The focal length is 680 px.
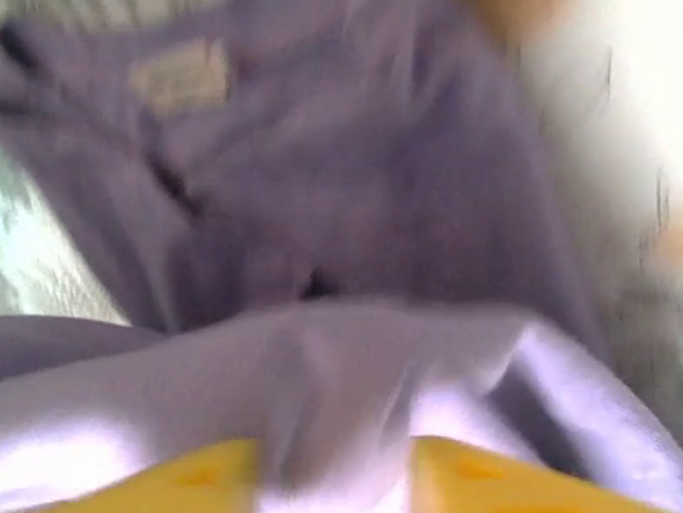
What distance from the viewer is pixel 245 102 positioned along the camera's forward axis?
18.8cm

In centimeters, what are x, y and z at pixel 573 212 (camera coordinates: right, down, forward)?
(5.1, -1.0, 15.1)

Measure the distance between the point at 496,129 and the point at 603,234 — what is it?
3.3 centimetres

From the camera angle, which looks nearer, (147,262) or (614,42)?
(614,42)

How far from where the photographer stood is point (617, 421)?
151 millimetres

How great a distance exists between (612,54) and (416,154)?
5.1 cm

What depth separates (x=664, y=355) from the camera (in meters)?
0.161

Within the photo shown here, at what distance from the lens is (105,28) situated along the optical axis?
216mm

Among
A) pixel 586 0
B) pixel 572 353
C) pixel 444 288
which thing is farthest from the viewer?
pixel 444 288

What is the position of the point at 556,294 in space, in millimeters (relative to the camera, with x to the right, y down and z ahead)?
(49, 8, 158)

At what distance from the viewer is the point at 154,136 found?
0.733ft

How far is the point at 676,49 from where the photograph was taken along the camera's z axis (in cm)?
11.7

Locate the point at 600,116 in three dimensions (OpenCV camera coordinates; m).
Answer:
(0.051, -0.028, 0.134)

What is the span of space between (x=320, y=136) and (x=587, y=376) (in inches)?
3.38

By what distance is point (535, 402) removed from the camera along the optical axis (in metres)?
0.152

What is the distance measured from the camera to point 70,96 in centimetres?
24.2

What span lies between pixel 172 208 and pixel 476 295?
0.113 metres

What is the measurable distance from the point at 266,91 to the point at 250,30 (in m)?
0.016

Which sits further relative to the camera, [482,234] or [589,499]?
[482,234]

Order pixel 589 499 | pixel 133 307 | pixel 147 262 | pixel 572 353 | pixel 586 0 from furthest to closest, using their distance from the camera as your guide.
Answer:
pixel 133 307 > pixel 147 262 > pixel 572 353 > pixel 586 0 > pixel 589 499

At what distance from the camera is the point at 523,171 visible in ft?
0.484

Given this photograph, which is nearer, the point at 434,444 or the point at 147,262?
the point at 434,444

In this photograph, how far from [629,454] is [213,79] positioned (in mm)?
142
